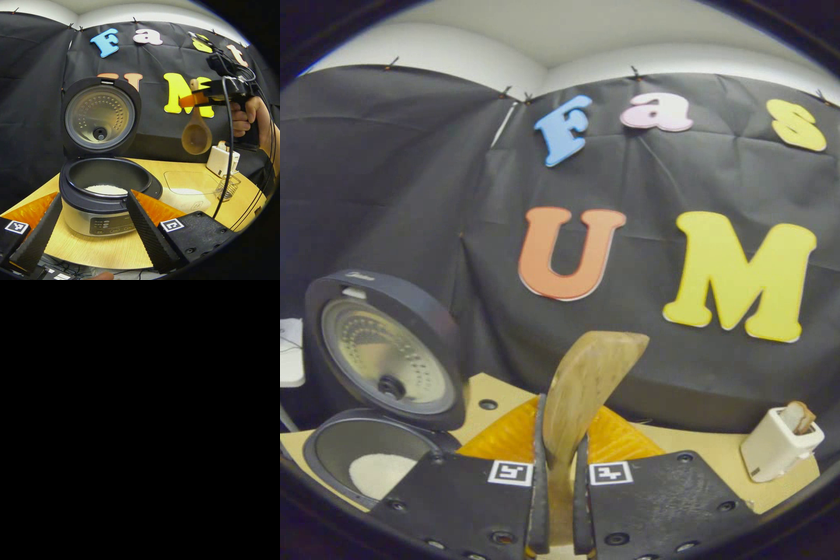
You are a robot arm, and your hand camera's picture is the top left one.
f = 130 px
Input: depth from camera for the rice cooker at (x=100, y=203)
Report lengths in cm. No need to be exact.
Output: 16cm
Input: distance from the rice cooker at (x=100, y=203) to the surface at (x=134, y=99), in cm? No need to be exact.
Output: 27cm
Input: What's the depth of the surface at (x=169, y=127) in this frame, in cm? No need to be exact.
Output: 75cm
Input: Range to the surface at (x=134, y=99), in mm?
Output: 313mm
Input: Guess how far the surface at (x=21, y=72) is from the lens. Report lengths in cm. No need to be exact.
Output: 45cm
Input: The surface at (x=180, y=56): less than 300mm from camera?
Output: no
